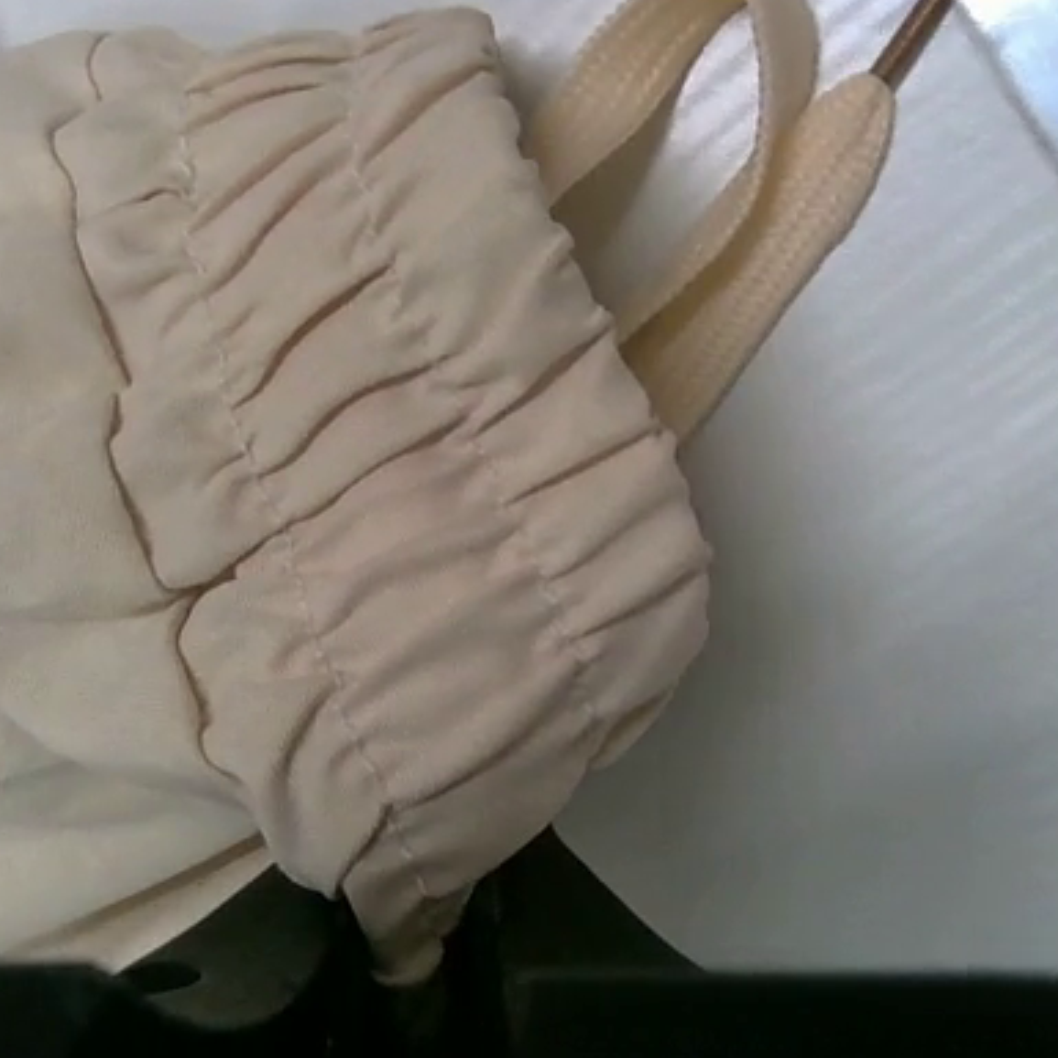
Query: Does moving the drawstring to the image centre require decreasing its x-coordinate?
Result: yes
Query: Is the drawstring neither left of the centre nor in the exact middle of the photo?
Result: yes
